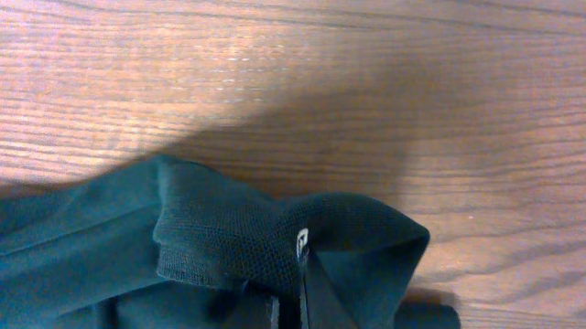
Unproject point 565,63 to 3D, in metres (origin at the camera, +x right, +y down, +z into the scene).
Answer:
(0.188, -0.068, 0.202)

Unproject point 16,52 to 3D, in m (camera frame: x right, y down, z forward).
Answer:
(-0.221, -0.090, 0.238)

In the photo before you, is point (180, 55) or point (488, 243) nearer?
point (488, 243)

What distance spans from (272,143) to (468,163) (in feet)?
0.453

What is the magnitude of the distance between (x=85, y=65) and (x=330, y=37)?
0.193 metres

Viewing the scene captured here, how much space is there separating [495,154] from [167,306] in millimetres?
253

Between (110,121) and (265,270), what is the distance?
212 millimetres

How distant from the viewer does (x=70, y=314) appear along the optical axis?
0.708 feet

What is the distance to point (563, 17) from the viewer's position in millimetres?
203

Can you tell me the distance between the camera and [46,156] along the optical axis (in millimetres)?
233

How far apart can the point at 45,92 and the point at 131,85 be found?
7.3 cm

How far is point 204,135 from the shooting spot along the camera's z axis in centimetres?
22.2

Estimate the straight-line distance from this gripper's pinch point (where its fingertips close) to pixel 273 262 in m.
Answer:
0.018

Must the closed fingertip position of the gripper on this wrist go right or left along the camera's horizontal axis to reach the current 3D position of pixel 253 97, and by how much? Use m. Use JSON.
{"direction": "left", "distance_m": 0.027}

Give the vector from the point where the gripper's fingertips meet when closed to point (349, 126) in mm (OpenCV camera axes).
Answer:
(42, -61, 118)

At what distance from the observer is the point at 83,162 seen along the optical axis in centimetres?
23.0

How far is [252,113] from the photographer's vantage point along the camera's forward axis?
0.219m

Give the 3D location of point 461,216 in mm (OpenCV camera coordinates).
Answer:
(119, 37, 204)

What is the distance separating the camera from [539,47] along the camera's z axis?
20.3 cm

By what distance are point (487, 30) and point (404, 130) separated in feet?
0.299

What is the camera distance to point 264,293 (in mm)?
65

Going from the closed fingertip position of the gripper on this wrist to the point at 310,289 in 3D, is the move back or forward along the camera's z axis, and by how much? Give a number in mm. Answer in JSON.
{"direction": "back", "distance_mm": 29}

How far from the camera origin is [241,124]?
0.722ft
